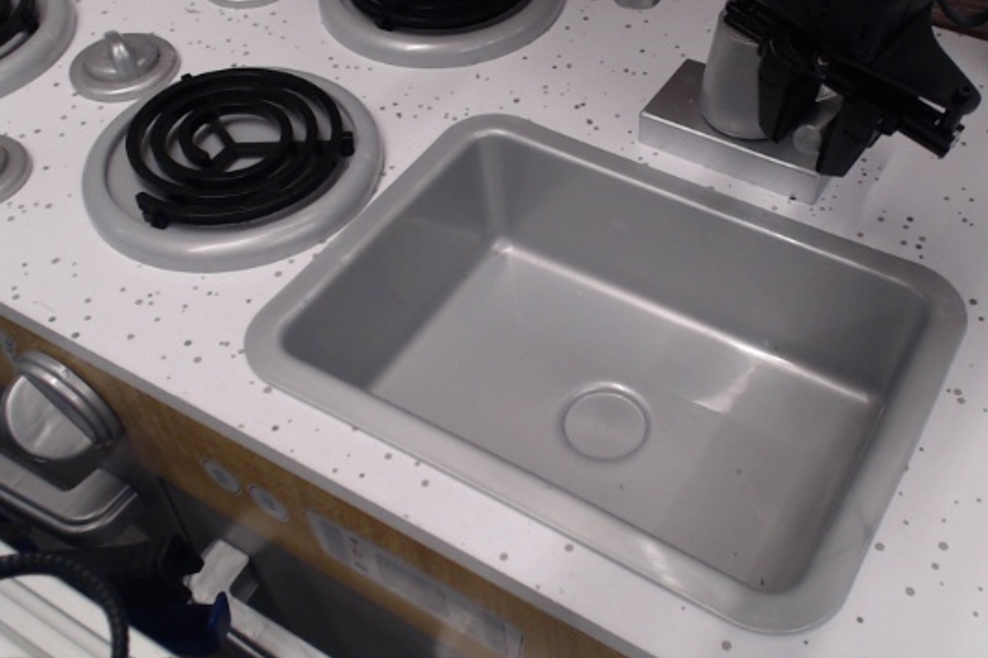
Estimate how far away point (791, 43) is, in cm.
42.1
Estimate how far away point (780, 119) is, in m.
0.450
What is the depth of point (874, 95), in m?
0.409
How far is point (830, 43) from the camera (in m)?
0.403
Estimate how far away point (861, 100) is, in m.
0.409
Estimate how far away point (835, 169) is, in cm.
44.2
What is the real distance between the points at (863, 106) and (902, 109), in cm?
1.5
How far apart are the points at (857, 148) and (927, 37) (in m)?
0.047
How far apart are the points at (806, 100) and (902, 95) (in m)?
0.058
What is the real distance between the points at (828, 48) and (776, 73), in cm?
3.0
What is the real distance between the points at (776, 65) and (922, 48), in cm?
5.4
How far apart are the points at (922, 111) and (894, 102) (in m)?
0.011
